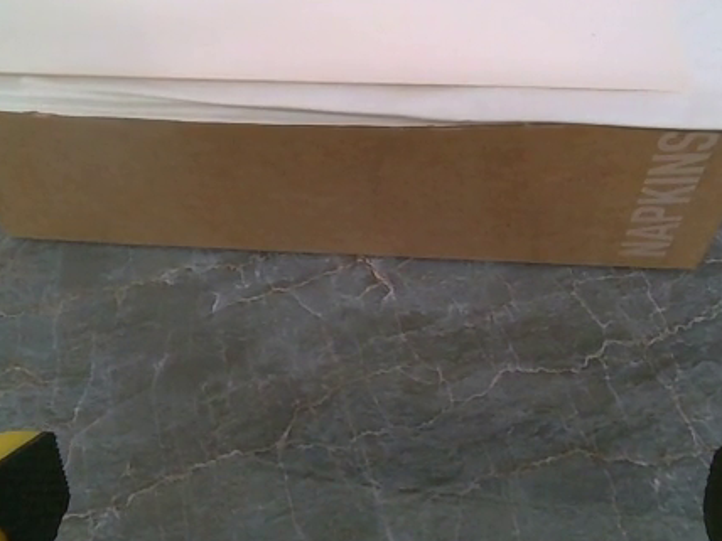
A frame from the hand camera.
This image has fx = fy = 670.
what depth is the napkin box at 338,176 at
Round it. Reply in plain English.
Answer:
Seen from the camera, the napkin box at 338,176 lies at a depth of 16 centimetres.
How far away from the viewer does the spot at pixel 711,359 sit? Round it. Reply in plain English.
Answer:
In this image, the depth of the spot at pixel 711,359 is roughly 16 centimetres.
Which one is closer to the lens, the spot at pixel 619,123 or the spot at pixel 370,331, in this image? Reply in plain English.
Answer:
Looking at the spot at pixel 619,123 and the spot at pixel 370,331, the camera sits closer to the spot at pixel 619,123.
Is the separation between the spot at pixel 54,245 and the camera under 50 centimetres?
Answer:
Yes.
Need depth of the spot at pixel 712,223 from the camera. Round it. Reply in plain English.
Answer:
The picture puts the spot at pixel 712,223 at a depth of 16 centimetres.
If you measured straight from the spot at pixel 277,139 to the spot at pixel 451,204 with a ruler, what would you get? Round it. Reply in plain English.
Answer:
In the real scene, the spot at pixel 277,139 and the spot at pixel 451,204 are separated by 5 centimetres, point to point.
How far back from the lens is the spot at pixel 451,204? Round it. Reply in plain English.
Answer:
From the viewpoint of this photo, the spot at pixel 451,204 is 16 centimetres away.
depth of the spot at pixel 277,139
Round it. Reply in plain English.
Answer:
The picture puts the spot at pixel 277,139 at a depth of 15 centimetres.
